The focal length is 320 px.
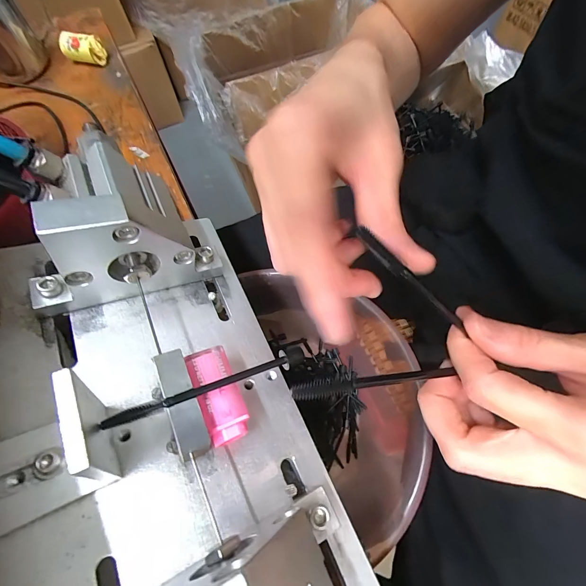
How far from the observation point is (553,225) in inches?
8.37

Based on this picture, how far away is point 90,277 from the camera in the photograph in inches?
6.81

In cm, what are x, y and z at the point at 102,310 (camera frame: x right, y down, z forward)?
(-11.7, 1.1, 19.4)

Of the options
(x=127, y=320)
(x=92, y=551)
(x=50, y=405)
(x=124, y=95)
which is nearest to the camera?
(x=92, y=551)

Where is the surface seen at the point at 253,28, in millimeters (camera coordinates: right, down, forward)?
(-110, -731, 879)

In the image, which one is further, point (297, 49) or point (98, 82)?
point (297, 49)

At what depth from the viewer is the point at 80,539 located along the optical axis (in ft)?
0.46

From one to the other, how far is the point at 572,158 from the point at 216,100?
770 millimetres

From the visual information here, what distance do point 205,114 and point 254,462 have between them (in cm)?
85.7

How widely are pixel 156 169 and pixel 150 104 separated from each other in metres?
1.29

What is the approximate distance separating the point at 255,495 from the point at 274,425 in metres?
0.04

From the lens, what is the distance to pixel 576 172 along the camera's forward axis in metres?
0.19

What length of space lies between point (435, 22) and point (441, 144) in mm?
658

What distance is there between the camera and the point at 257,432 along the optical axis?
0.18 m

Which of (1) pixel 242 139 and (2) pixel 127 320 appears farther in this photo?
(1) pixel 242 139

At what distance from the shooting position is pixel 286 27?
0.90m

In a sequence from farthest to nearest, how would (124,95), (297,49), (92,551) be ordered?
(297,49), (124,95), (92,551)

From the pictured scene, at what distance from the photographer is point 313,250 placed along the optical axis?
11.0 centimetres

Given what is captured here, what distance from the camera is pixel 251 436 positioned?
0.588ft

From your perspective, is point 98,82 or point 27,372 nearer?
point 27,372

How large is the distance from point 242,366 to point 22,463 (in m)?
0.11

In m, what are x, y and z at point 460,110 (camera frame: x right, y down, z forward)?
(0.457, -0.497, 0.866)

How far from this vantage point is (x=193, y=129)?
1316 millimetres
